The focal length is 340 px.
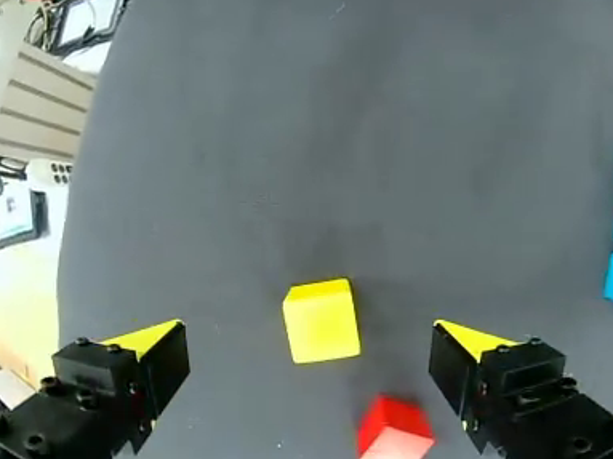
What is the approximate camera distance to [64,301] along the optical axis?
19.0 centimetres

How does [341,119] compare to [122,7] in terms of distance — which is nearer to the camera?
[341,119]

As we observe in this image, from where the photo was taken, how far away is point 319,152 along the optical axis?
169mm

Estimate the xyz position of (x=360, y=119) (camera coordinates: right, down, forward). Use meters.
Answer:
(0.028, -0.057, 0.166)

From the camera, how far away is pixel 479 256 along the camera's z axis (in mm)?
163

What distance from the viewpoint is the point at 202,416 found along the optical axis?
0.601 ft

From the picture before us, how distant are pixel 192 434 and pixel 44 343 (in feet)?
2.919

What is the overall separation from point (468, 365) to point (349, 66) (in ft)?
0.505

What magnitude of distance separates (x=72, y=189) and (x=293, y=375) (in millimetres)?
182

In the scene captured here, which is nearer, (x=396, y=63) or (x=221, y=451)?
(x=396, y=63)

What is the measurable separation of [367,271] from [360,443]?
3.86 inches

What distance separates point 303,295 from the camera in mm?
152

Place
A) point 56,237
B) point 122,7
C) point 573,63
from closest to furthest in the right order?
point 573,63 < point 122,7 < point 56,237

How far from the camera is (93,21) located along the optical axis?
0.592m

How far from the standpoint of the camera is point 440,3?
0.158 metres

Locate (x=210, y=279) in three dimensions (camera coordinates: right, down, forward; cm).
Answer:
(-5.2, 2.7, 17.8)

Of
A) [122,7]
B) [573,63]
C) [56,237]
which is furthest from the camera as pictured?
[56,237]

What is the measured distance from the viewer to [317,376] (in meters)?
0.175

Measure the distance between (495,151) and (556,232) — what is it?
0.062 metres

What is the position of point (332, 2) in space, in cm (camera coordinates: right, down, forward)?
(1.4, -13.2, 16.4)

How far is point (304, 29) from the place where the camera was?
0.167 m

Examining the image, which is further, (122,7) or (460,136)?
(122,7)

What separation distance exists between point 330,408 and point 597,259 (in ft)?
0.624
